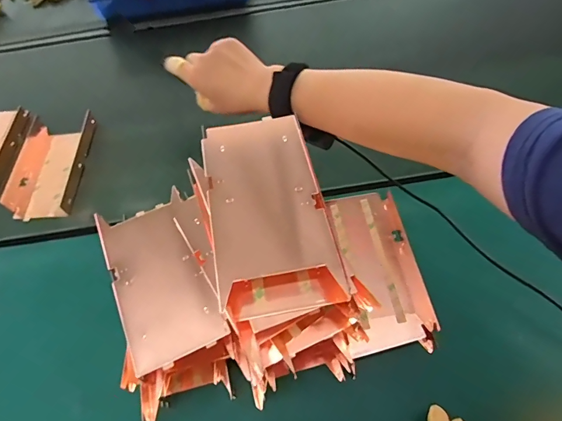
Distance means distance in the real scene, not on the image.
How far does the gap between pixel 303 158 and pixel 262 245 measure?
0.084m

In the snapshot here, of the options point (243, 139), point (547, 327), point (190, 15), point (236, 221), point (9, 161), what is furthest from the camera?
point (190, 15)

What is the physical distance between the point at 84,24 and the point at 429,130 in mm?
640

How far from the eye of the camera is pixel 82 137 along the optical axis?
0.534 metres

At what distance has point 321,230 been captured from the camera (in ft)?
0.868

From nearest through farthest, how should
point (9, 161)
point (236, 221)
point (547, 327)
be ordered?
point (236, 221) → point (547, 327) → point (9, 161)

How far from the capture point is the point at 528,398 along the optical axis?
14.60 inches

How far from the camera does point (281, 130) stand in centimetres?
32.0

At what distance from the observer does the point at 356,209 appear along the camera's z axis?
433 millimetres

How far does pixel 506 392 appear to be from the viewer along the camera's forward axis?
0.381 metres

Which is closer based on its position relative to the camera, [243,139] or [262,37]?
[243,139]

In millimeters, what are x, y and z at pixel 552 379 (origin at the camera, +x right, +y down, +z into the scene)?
(262, 163, 364)

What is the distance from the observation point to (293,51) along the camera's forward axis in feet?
2.423

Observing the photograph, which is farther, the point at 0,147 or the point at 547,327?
the point at 0,147

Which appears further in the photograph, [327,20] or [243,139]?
[327,20]

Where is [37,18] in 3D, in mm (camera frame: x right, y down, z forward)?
(-447, -352, 688)

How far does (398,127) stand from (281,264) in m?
0.163

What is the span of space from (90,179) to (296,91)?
1.050 feet

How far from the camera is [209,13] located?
675mm

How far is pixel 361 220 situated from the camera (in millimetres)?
426

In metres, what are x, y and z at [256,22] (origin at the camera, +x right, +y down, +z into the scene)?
(-0.045, -0.344, 0.698)

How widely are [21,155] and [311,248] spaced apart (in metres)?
0.488

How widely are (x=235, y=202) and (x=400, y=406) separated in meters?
0.300
